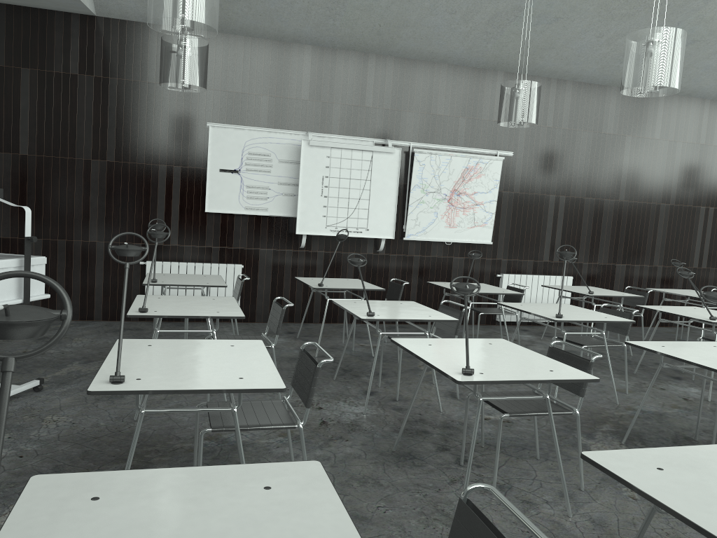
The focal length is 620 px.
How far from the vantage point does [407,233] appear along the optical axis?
25.1 feet

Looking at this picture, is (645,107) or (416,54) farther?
(645,107)

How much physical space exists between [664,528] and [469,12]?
217 inches

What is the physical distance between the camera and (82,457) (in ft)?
10.5

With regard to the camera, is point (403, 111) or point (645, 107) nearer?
point (403, 111)

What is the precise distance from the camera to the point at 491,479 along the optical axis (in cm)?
324

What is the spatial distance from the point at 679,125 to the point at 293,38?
5.48 m

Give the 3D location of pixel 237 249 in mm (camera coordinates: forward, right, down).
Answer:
(7171, -1395, -222)

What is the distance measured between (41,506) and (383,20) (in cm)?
640

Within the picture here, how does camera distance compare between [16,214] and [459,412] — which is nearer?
[459,412]

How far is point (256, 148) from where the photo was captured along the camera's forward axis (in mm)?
7088

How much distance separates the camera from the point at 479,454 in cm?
358

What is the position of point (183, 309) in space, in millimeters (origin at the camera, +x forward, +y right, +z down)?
(4008, -1128, 260)

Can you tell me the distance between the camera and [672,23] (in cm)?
692

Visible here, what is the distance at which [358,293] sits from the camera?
7627 millimetres

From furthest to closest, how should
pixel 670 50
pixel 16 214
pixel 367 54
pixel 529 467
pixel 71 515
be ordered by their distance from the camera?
pixel 367 54 → pixel 16 214 → pixel 670 50 → pixel 529 467 → pixel 71 515

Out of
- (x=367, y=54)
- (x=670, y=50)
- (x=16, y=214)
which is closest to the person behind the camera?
(x=670, y=50)

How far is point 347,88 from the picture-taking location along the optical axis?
737 centimetres

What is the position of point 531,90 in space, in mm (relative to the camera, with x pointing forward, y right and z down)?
(5550, 1543, -1593)

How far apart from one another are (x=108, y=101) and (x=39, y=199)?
4.18ft

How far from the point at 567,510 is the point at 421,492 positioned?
682mm

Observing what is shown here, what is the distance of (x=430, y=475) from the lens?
325 centimetres

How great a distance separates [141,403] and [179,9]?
2470mm
